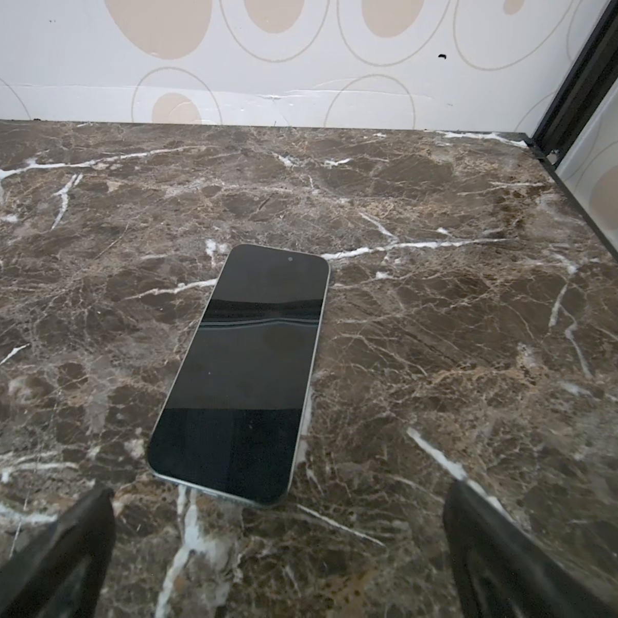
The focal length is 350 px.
Tell me how far the end effector's fingertips are from the pale-edged phone.
Options: 4.5 cm | 2.1 cm | 9.7 cm | 1.0 cm
Answer: 9.7 cm
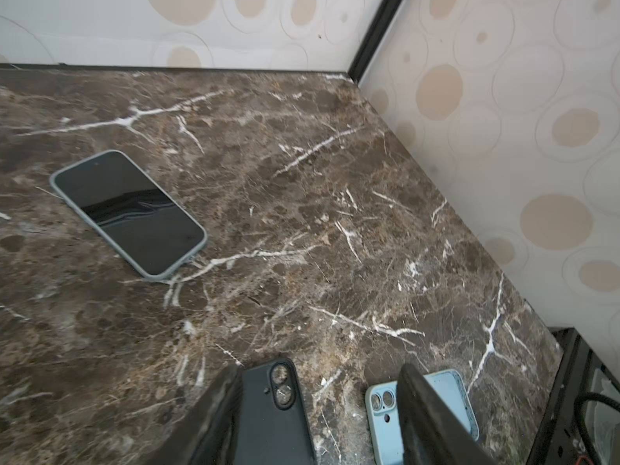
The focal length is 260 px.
Tell me how far the end effector's fingertips are from the empty black phone case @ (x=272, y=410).
Options: 19.7 cm | 10.0 cm
Answer: 19.7 cm
